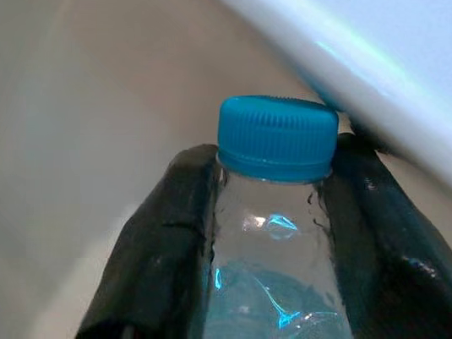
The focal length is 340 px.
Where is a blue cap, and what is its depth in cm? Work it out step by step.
Location: (278, 136)
Edges: (218, 134), (335, 144)
Size in the image = √((335 - 218)² + (144 - 134)²) = 117 px
True size ≈ 2.7 cm
Distance from the camera = focal length × true size / size in the image = 340 × 2.7 / 117 = 7.8 cm
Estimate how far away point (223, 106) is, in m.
0.079
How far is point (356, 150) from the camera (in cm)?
8.0
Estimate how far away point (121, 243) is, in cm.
6.4
